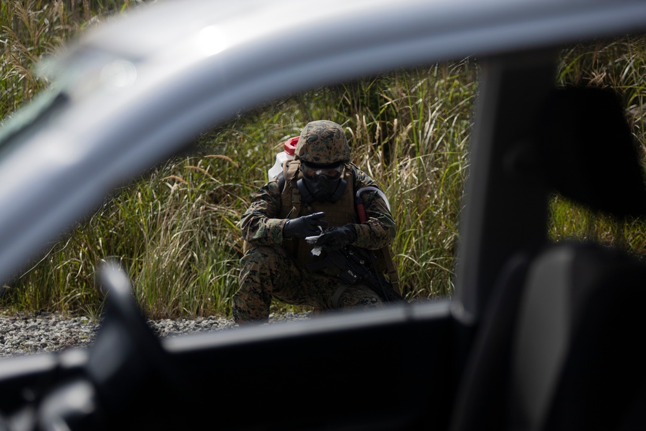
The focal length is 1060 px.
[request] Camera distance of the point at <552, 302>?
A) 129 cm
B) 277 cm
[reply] B)
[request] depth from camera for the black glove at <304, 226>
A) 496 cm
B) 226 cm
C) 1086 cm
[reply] A)
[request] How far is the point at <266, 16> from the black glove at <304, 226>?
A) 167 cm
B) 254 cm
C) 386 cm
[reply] B)
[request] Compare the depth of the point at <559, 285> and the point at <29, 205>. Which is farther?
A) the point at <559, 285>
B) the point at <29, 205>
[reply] A)
